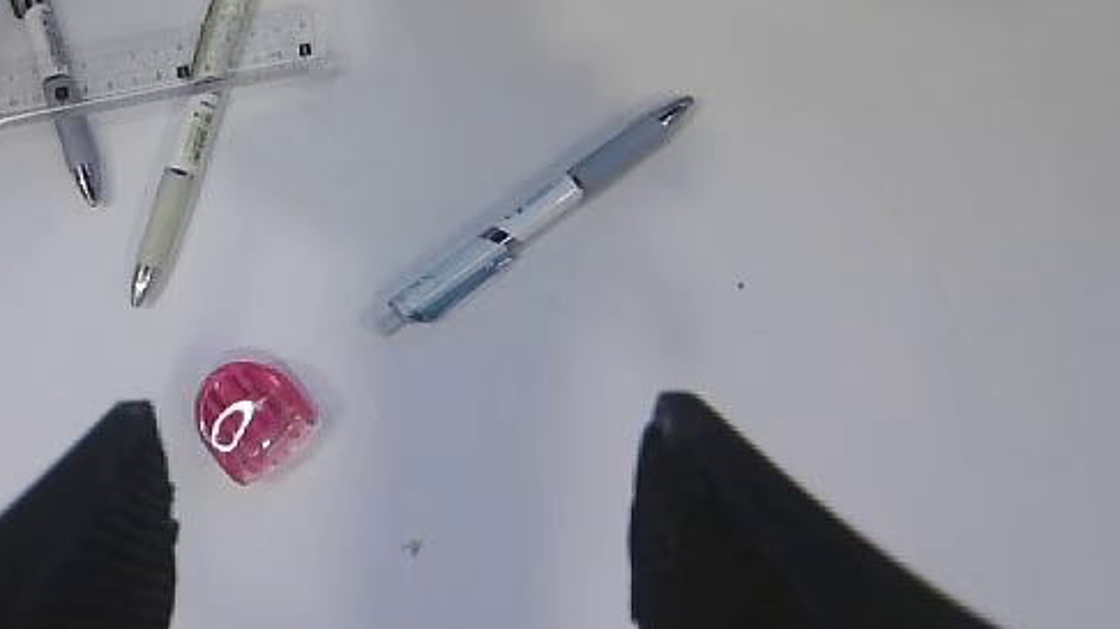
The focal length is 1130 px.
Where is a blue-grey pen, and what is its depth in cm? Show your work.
Pixel: (489, 252)
Edge pixels: (381, 331), (691, 107)
Span in pixels = sqrt((691 - 381)^2 + (331 - 107)^2) = 382 px
Physical span: about 14.4 cm
Distance from the camera = focal length * physical span / span in pixels = 1130 * 14.4 / 382 = 42.6 cm
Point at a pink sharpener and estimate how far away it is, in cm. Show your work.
Pixel: (254, 413)
Edge pixels: (218, 369), (287, 461)
Span in pixels = sqrt((287 - 218)^2 + (461 - 369)^2) = 115 px
Physical span: about 4.2 cm
Distance from the camera = focal length * physical span / span in pixels = 1130 * 4.2 / 115 = 41.3 cm
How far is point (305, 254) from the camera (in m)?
0.439
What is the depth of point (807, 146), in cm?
42.5
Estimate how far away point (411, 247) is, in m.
0.435
